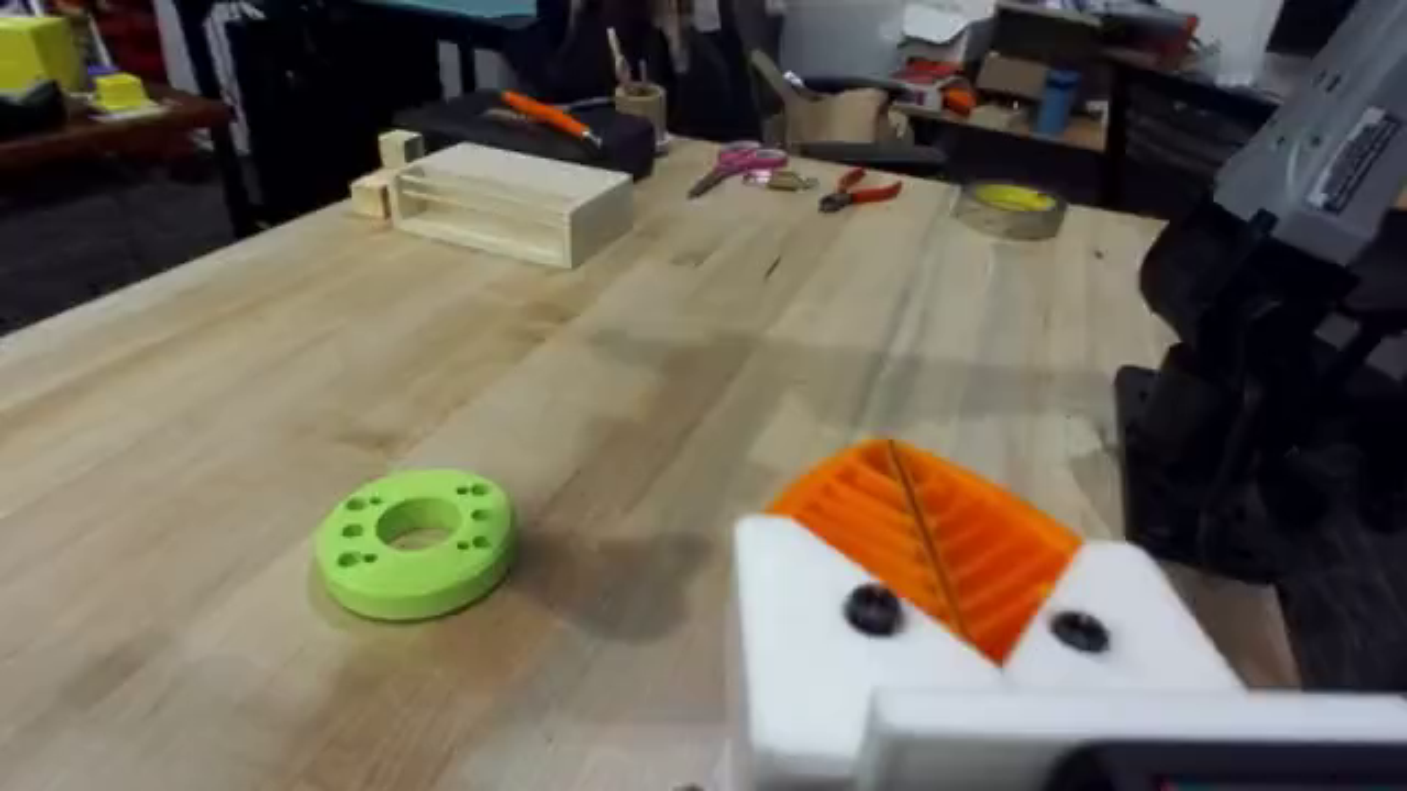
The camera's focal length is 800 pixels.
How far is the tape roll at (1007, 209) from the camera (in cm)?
77.0
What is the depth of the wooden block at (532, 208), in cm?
70.1
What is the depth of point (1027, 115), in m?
2.288
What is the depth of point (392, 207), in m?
0.720
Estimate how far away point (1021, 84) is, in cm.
226.1
